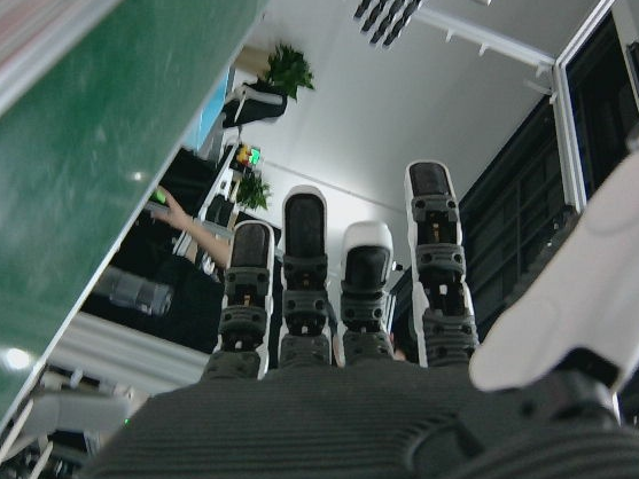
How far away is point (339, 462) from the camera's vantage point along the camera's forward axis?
7.9 cm

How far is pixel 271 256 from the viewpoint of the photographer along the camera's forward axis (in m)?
0.21

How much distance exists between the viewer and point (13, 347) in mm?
361

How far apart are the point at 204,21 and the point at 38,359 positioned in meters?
0.35

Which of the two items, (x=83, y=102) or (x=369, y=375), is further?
(x=83, y=102)

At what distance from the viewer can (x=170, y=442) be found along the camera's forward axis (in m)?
0.09

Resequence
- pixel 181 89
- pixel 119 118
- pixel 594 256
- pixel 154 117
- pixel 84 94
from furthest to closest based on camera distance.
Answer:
pixel 181 89, pixel 154 117, pixel 119 118, pixel 84 94, pixel 594 256

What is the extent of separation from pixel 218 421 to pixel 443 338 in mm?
98

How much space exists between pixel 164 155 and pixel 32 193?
0.26m

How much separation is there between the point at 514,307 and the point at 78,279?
1.383ft

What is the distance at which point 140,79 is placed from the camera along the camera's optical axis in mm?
411

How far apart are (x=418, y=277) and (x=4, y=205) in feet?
0.75

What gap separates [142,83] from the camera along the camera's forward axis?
0.42m

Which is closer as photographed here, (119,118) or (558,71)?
(119,118)

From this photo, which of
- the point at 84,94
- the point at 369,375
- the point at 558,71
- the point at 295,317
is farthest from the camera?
the point at 558,71

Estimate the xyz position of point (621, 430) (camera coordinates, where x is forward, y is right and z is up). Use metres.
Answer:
(0.067, 0.038, -0.024)

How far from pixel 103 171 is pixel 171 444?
36.1cm

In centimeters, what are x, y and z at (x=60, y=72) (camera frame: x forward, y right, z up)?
(29.1, -14.2, 9.2)

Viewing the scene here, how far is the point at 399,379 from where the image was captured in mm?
99

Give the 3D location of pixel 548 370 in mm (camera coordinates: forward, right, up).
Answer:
(77, 33, -19)

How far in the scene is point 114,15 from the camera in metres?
0.33

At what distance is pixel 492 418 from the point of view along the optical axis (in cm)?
7.6

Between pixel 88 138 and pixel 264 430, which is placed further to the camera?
pixel 88 138
